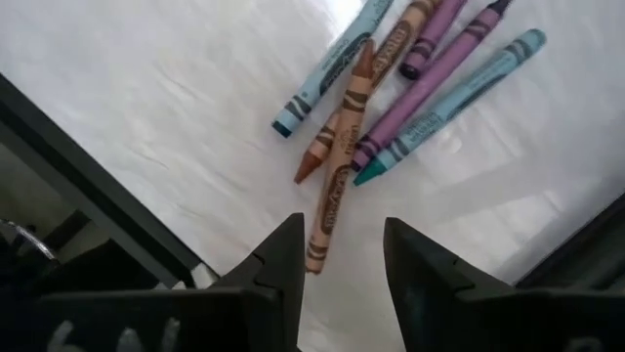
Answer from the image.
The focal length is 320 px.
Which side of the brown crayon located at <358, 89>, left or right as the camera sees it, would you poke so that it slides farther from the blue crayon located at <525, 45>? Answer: right
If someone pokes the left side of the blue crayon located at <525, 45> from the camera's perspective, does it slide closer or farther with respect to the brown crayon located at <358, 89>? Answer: farther
